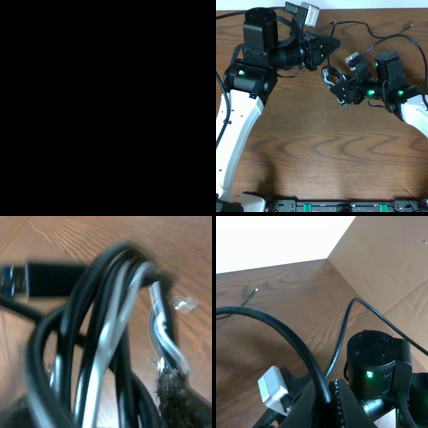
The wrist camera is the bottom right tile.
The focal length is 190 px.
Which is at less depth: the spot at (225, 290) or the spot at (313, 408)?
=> The spot at (313, 408)
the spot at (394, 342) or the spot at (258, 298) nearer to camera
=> The spot at (394, 342)
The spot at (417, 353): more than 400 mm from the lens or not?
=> Yep
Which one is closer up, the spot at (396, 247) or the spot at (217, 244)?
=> The spot at (217, 244)
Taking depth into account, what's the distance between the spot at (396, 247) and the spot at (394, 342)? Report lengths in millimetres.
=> 723 mm
